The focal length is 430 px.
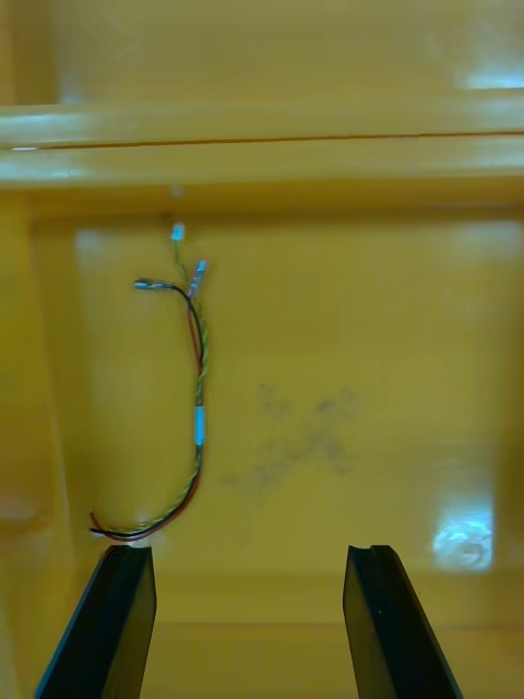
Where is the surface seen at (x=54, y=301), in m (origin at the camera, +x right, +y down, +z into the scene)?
(-0.113, -0.027, 0.244)

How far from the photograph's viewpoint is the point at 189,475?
26.5 centimetres

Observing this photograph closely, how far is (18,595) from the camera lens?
22.3 cm

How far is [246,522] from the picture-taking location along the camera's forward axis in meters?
0.27

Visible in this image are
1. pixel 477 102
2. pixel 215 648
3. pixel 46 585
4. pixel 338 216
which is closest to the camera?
pixel 477 102

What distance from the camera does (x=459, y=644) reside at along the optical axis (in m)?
0.28

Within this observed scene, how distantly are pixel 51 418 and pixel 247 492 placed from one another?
126 millimetres

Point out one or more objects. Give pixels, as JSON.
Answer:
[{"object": "cable", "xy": [199, 382]}]

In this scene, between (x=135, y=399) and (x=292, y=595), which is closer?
(x=135, y=399)

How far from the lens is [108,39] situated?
21.3 cm

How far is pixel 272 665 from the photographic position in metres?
0.27

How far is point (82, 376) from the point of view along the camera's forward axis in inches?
9.95

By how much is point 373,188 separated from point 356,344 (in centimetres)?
9.1

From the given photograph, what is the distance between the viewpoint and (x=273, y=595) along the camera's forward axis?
0.925 feet

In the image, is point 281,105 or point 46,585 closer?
point 281,105

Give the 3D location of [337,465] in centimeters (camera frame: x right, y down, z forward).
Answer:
(5.1, 7.1, 26.0)

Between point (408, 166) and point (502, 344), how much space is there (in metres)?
0.13

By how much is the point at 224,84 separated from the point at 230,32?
2.4cm
